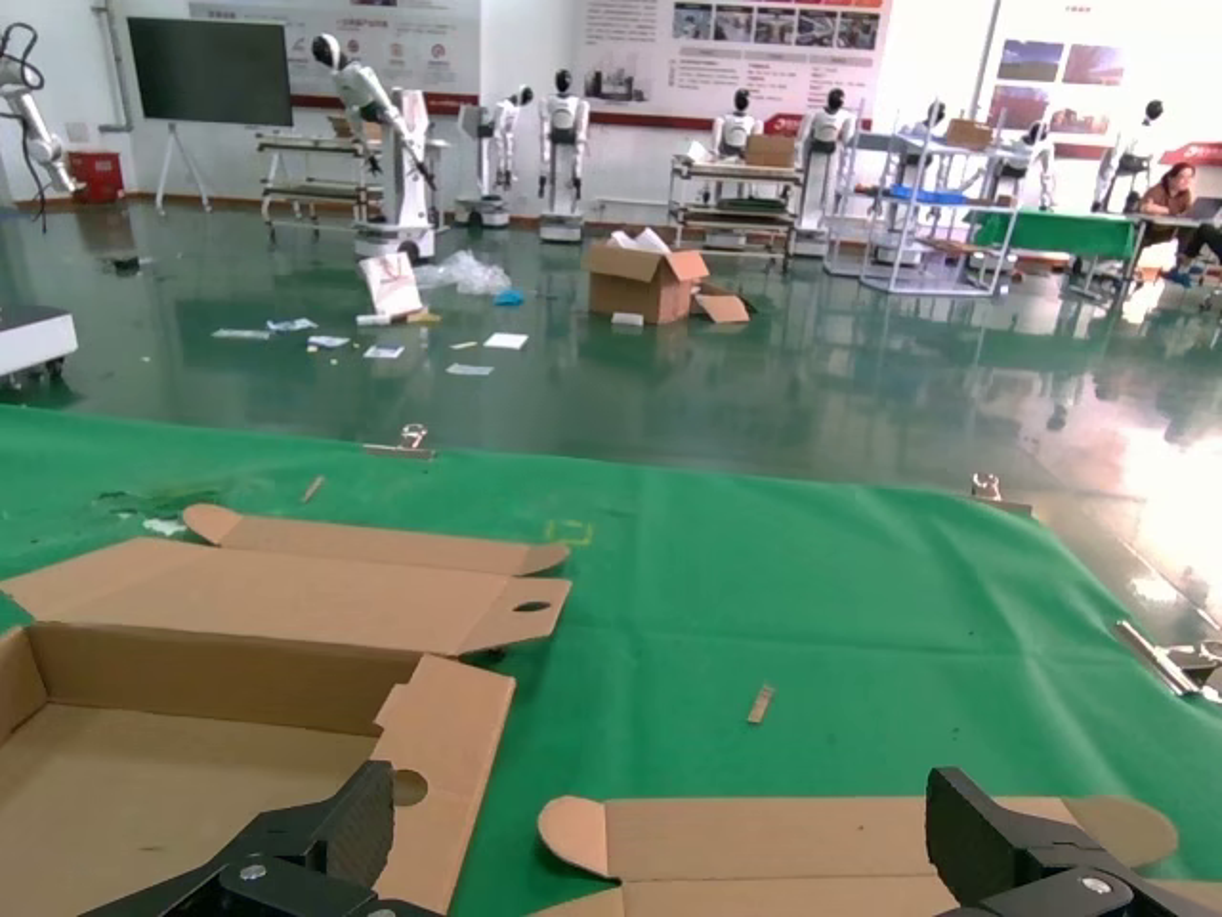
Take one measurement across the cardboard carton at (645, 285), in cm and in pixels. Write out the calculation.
True size ≈ 58.4 cm
Opposite edges: (591, 279), (691, 290)
Size in the image = √((691 - 591)² + (290 - 279)²) = 101 px
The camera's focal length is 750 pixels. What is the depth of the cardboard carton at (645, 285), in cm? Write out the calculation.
Distance from the camera = focal length × true size / size in the image = 750 × 58.4 / 101 = 433.7 cm
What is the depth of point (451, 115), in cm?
628.1
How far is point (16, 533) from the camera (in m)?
0.567
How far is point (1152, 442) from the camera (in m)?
3.164
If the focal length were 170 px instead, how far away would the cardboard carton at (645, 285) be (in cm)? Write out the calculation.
Distance from the camera = focal length × true size / size in the image = 170 × 58.4 / 101 = 98.3 cm
